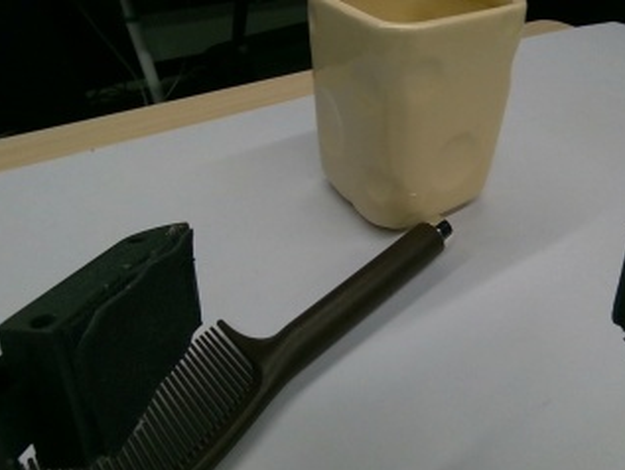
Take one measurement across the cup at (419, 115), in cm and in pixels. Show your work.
Physical span ≈ 9.9 cm
Endpoints: (316, 115), (503, 115)
Span in the image = 503 - 316 = 187 px
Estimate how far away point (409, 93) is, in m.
0.179
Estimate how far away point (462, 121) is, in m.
0.202
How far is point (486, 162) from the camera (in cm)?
23.3
